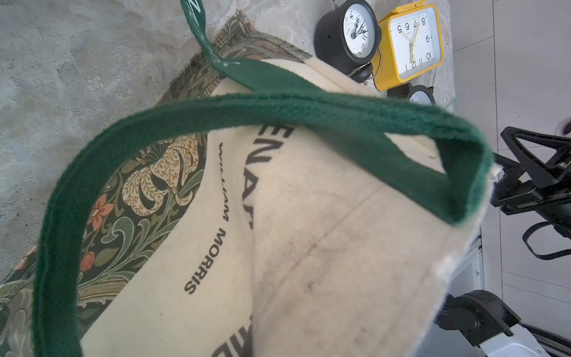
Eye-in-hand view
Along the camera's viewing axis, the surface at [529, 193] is 36.1cm out.
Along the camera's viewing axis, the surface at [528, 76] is 57.4cm out.
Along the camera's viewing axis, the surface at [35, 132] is 20.4cm out.
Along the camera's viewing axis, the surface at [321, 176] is 6.6cm out.
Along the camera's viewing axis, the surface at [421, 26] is 48.9cm out.
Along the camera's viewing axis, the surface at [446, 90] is 63.3cm out.
